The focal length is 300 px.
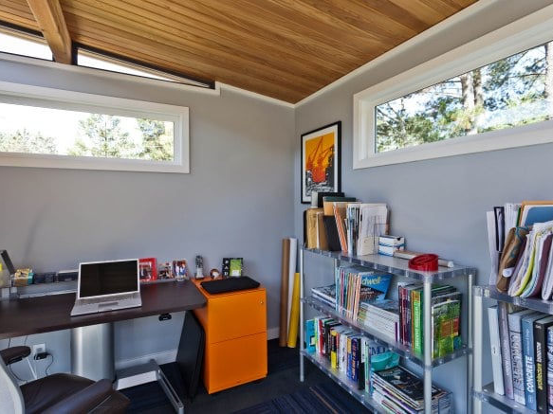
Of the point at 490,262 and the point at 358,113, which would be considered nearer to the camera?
the point at 490,262

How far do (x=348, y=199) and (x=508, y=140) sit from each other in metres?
1.06

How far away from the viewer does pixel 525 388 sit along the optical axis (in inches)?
49.2

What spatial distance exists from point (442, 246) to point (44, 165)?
285 cm

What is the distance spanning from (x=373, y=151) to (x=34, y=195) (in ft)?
8.61

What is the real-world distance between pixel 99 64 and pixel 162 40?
676 mm

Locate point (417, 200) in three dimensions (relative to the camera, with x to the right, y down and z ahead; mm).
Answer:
(925, -44, 2021)

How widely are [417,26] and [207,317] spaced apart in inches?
94.7

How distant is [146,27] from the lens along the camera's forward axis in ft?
6.78

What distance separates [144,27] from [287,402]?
2.86 metres

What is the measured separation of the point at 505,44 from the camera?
160 cm

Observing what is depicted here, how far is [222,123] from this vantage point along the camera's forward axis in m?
2.89

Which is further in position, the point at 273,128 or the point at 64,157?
the point at 273,128

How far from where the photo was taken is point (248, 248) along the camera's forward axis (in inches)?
119

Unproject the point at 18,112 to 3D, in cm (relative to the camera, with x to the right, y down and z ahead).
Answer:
(-196, -72, 220)

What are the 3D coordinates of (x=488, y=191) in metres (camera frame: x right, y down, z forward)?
(1.13, -0.08, 1.66)

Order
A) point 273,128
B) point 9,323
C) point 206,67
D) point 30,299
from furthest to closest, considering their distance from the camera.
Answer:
point 273,128 > point 206,67 > point 30,299 > point 9,323

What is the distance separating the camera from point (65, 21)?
2.03 metres

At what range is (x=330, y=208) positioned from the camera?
220cm

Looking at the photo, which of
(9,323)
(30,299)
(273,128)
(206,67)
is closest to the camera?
(9,323)

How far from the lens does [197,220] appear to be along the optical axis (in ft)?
9.13

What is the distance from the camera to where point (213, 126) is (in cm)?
285
